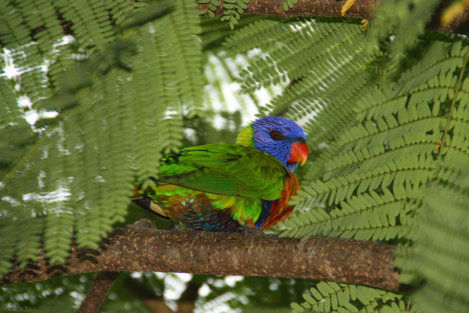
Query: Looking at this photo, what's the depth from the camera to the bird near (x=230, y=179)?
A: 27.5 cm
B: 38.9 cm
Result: B: 38.9 cm
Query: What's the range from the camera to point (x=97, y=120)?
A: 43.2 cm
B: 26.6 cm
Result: B: 26.6 cm
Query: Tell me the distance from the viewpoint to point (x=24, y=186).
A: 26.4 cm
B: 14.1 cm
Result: A: 26.4 cm
